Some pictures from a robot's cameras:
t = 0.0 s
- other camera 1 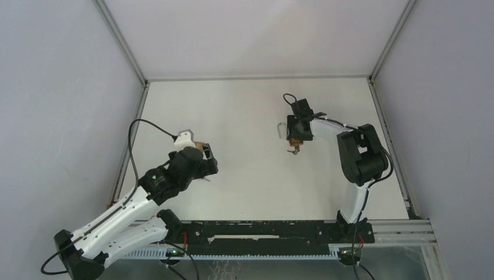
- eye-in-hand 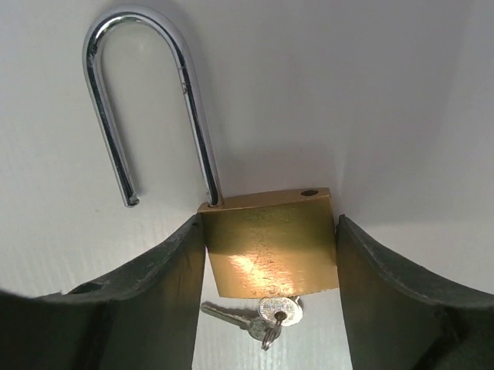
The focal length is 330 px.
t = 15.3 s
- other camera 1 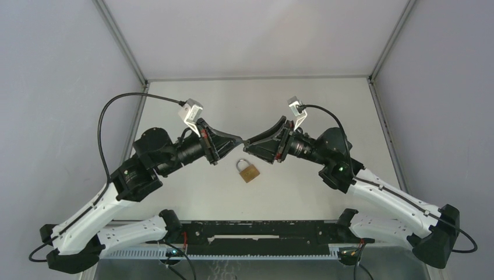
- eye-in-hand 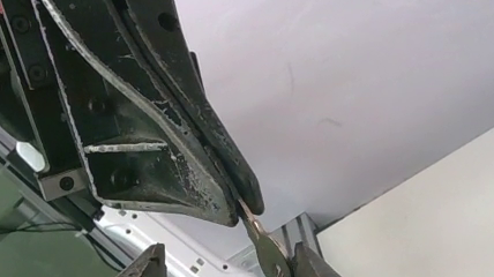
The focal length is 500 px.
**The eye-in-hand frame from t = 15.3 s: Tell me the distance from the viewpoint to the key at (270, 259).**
The distance from the camera to the key at (270, 259) is 14.6 cm.

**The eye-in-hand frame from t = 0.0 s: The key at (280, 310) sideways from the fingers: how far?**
In the left-right direction, the key at (280, 310) is displaced from the claw by 0.3 cm to the right.

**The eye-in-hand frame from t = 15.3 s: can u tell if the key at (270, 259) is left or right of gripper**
Aligning the TCP with the key at (270, 259) requires a shift to the right.

